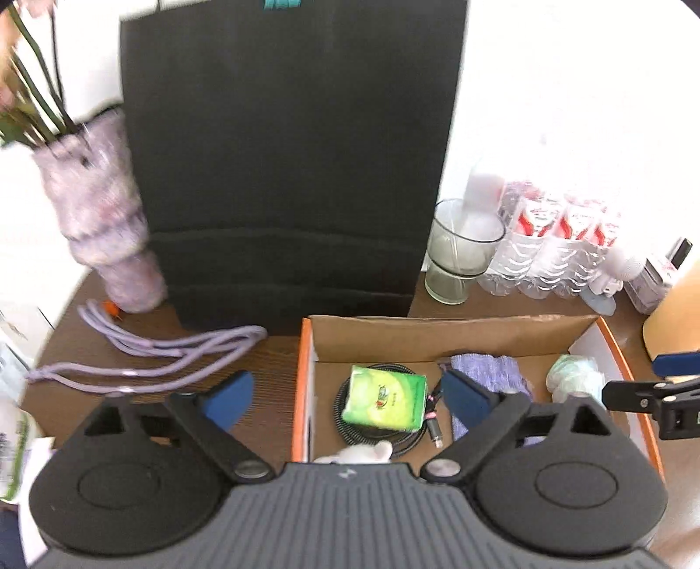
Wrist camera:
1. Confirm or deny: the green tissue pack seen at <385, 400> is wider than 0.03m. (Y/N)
Y
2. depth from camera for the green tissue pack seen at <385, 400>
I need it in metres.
about 0.26m
